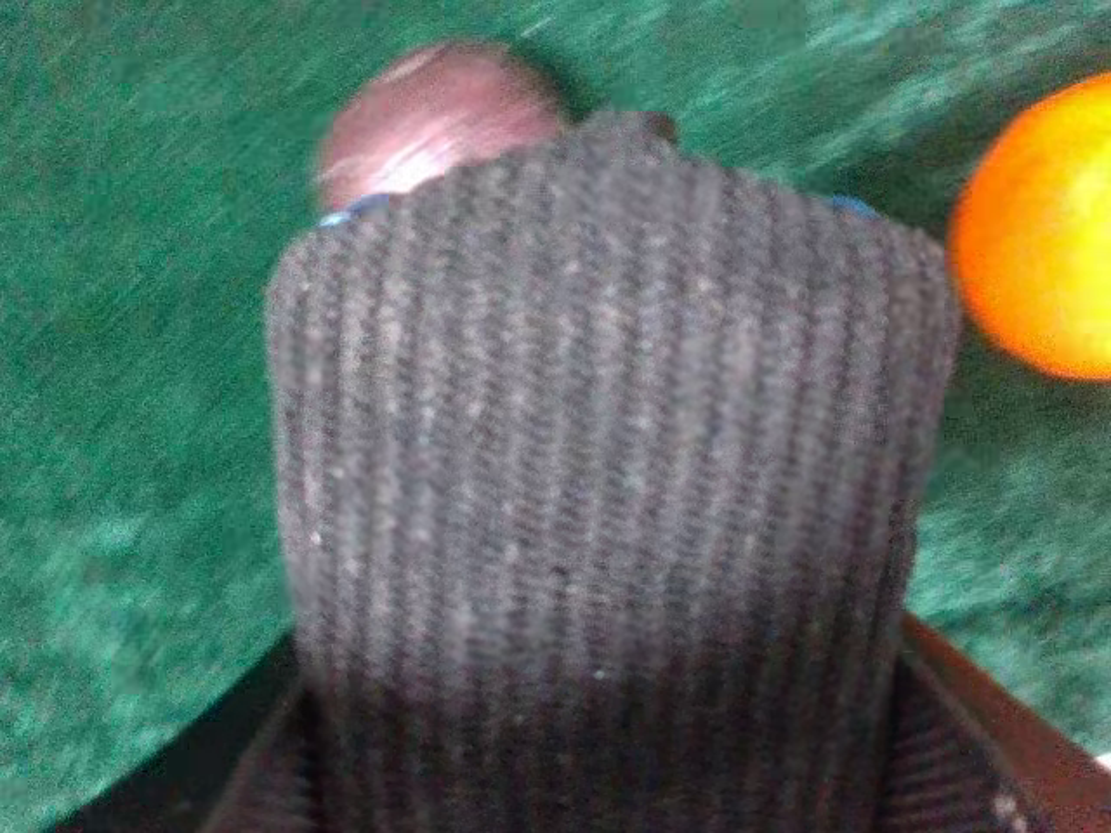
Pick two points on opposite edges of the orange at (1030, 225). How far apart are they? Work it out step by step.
Physical span ≈ 6.3 cm
Edge pixels: (1030, 108), (1030, 363)
Span in pixels = 363 − 108 = 255 px
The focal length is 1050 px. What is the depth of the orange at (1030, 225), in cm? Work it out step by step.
Depth = focal length × physical span ÷ span in pixels = 1050 × 6.3 ÷ 255 = 25.9 cm
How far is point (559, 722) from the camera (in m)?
0.09
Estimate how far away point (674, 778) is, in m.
0.09
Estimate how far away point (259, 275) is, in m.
0.29
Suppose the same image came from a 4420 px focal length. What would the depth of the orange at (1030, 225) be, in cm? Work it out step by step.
Depth = focal length × physical span ÷ span in pixels = 4420 × 6.3 ÷ 255 = 109.2 cm
